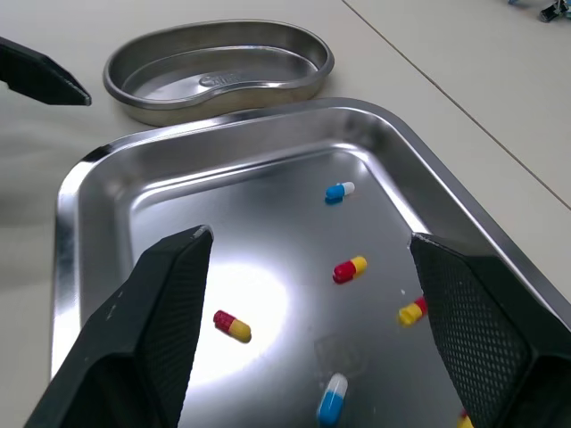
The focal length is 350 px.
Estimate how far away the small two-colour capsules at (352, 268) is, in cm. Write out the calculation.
Physical size ≈ 2.2 cm
Edges: (332, 278), (367, 262)
Size in pixels = sqrt((367 - 332)^2 + (278 - 262)^2) = 38 px
Distance from the camera = focal length * physical size / size in pixels = 350 * 2.2 / 38 = 20.3 cm
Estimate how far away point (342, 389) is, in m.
0.154
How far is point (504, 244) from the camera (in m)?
0.175
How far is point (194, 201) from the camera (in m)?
0.216
